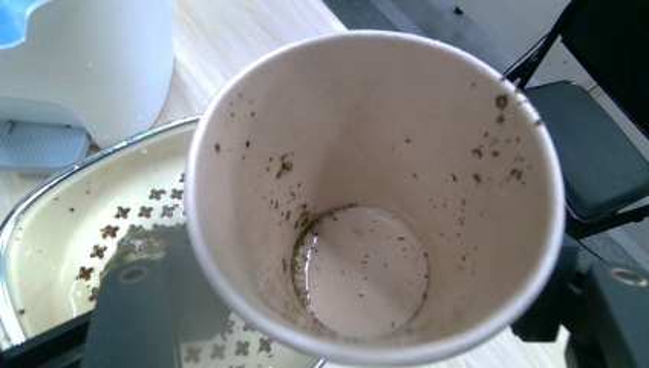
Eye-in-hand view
- What's the depth to pixel column 590, row 307? Measure in inches.
- 2.5 inches.
- Tell me the distance between the camera and pixel column 133, row 230. Measure in inches.
- 6.9 inches.
- I need to know which is nearer the camera, pixel column 524, row 19 or pixel column 65, row 255.
- Pixel column 65, row 255.
